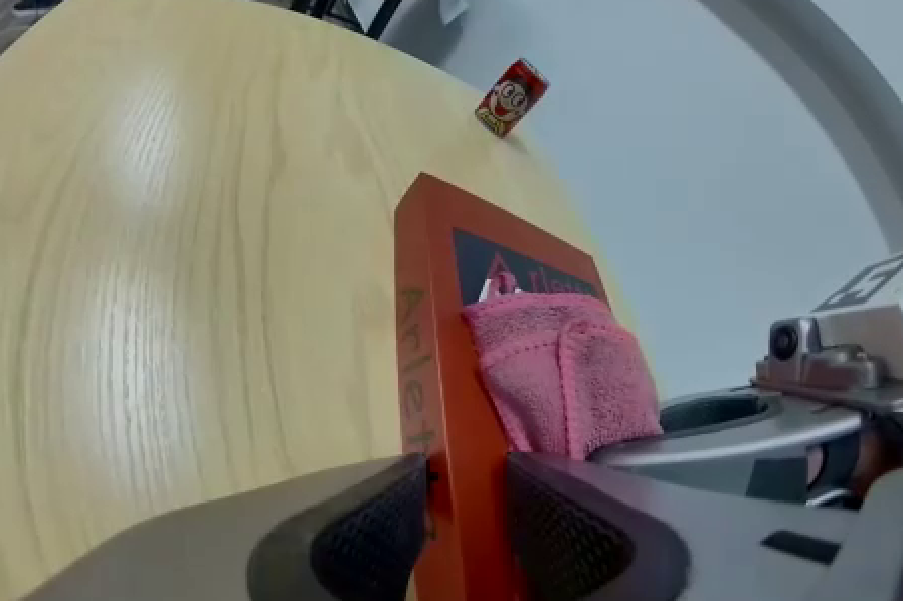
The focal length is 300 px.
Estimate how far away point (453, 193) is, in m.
0.164
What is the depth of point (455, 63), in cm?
125.0
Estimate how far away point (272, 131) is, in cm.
14.9
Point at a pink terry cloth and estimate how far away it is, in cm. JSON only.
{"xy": [568, 376], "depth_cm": 10.4}
